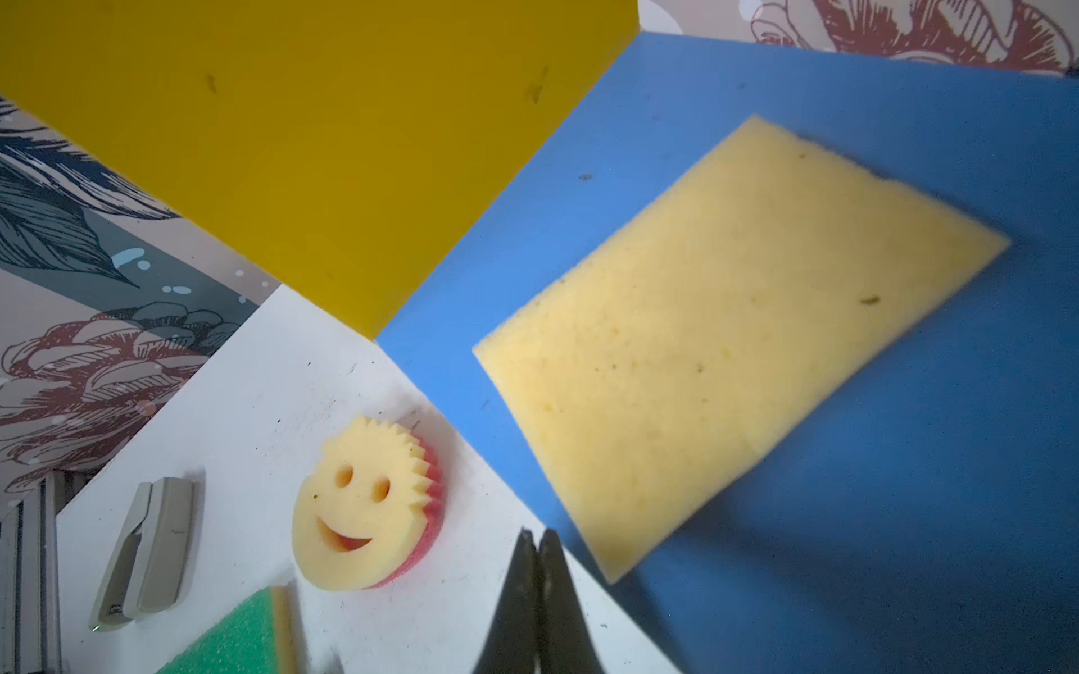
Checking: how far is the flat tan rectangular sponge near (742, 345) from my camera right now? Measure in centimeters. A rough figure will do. 10 cm.
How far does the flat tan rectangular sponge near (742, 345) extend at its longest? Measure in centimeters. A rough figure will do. 13 cm.
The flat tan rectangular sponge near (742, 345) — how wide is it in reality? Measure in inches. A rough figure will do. 3 in.
